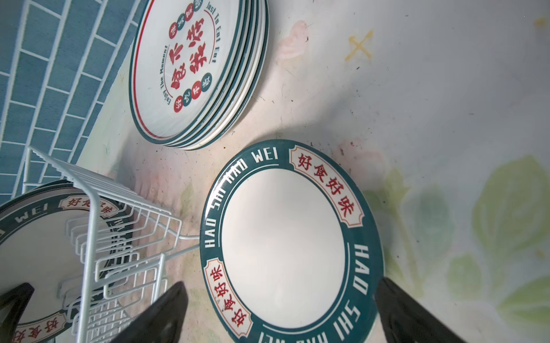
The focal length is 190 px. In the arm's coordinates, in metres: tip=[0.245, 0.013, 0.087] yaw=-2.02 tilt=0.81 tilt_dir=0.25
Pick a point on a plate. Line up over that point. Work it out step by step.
Plate: at (293, 259)
Going straight down, the gripper lands at: (323, 260)
Gap right in the picture: about -0.026 m
Gap up in the picture: about -0.003 m
Picture right, in the arm's axes = (cos(yaw), sin(yaw)) = (cos(-2.02), sin(-2.02)) = (-0.434, -0.901)
Picture up, in the arm's axes = (-sin(yaw), cos(yaw)) = (0.901, -0.434)
Move = gap right * picture right + gap up * picture up = -0.026 * (-0.434, -0.901) + (-0.003) * (0.901, -0.434) = (0.009, 0.025) m
New position = tip + move = (0.245, 0.013) + (0.009, 0.025) = (0.254, 0.038) m
Distance to move = sqrt(0.009^2 + 0.025^2) = 0.027 m
Already lined up (within 0.02 m)? 0.027 >= 0.02, so no
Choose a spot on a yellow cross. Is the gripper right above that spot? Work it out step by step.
Yellow cross: at (359, 47)
Going straight down, the gripper lands at: (323, 260)
Gap right in the picture: about 0.031 m
Gap up in the picture: about 0.158 m
Picture right, in the arm's axes = (cos(yaw), sin(yaw)) = (cos(-2.02), sin(-2.02)) = (-0.434, -0.901)
Picture up, in the arm's axes = (-sin(yaw), cos(yaw)) = (0.901, -0.434)
Move = gap right * picture right + gap up * picture up = 0.031 * (-0.434, -0.901) + 0.158 * (0.901, -0.434) = (0.129, -0.097) m
New position = tip + move = (0.245, 0.013) + (0.129, -0.097) = (0.374, -0.084) m
Distance to move = sqrt(0.129^2 + (-0.097)^2) = 0.161 m
Lined up (within 0.02 m)? 0.161 >= 0.02, so no
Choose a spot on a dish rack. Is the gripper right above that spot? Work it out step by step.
Dish rack: at (125, 245)
Going straight down, the gripper lands at: (323, 260)
Gap right in the picture: about -0.353 m
Gap up in the picture: about -0.026 m, ignoring height (the point only appears above the landing spot because of the viewpoint)
Picture right, in the arm's axes = (cos(yaw), sin(yaw)) = (cos(-2.02), sin(-2.02)) = (-0.434, -0.901)
Picture up, in the arm's axes = (-sin(yaw), cos(yaw)) = (0.901, -0.434)
Move = gap right * picture right + gap up * picture up = -0.353 * (-0.434, -0.901) + (-0.026) * (0.901, -0.434) = (0.130, 0.329) m
New position = tip + move = (0.245, 0.013) + (0.130, 0.329) = (0.375, 0.342) m
Distance to move = sqrt(0.130^2 + 0.329^2) = 0.354 m
Lined up (within 0.02 m)? 0.354 >= 0.02, so no
